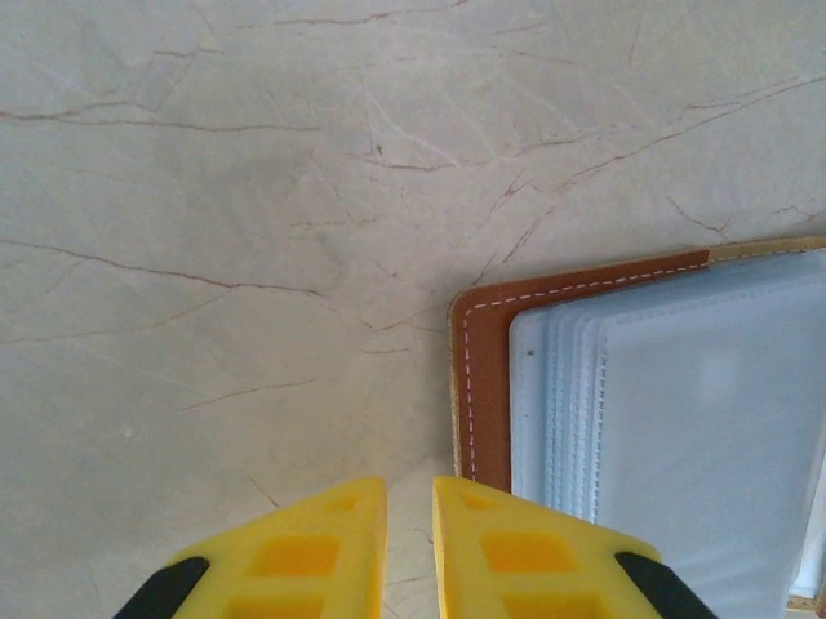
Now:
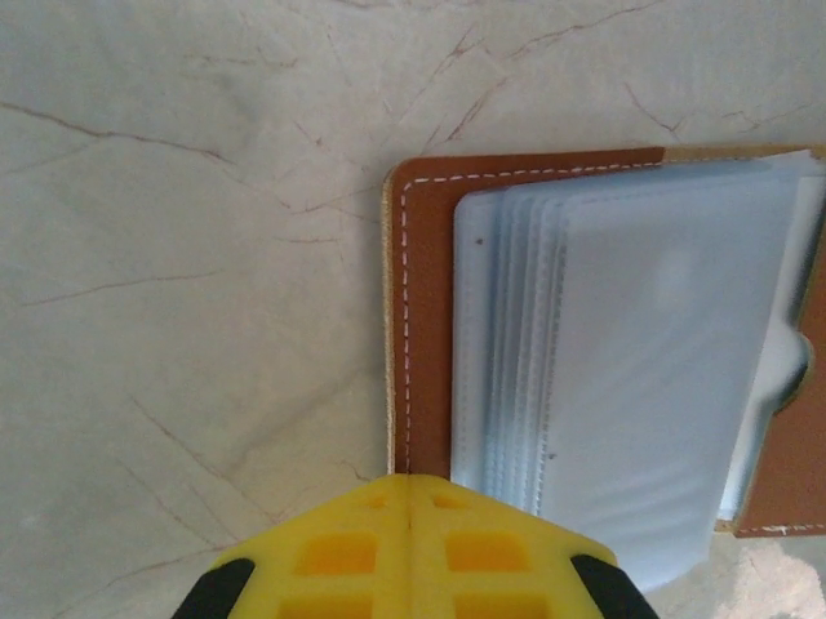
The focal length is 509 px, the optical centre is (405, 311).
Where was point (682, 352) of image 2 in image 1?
[734, 439]
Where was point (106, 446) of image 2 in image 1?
[230, 514]
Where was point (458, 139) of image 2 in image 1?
[513, 261]
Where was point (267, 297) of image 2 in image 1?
[354, 397]
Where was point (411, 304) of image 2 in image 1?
[474, 405]
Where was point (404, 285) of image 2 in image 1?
[468, 390]
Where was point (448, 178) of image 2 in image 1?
[503, 301]
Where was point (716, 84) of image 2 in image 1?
[763, 186]
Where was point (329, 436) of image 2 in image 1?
[405, 507]
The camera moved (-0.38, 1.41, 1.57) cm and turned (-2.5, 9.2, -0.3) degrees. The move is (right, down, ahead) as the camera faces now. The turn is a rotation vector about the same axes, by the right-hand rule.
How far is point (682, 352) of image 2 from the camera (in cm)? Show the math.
Same point in image 1: (734, 439)
Lens distortion: small
Corrected for the turn = (734, 439) rotated by (2.5, -9.2, 0.3) degrees = (625, 407)
Disparity in x = 625 − 682 = -57 px
Pixels from centre = 625 − 405 = 220 px
Depth = (focal length × move right − pixels from centre × move ahead) ÷ disparity = (509 × (-0.38) − 220 × 1.57) ÷ (-57) = (-193.42 − 345.4) ÷ (-57) = -538.82 ÷ (-57) = 9.5 cm
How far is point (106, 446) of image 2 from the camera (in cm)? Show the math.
Same point in image 1: (230, 514)
Lens distortion: small
Corrected for the turn = (230, 514) rotated by (2.5, -9.2, 0.3) degrees = (135, 501)
Disparity in y = 501 − 446 = 55 px
Pixels from centre = 501 − 311 = 190 px
Depth = (focal length × move down − pixels from centre × move ahead) ÷ disparity = (509 × 1.41 − 190 × 1.57) ÷ 55 = (717.69 − 298.3) ÷ 55 = 419.39 ÷ 55 = 7.6 cm
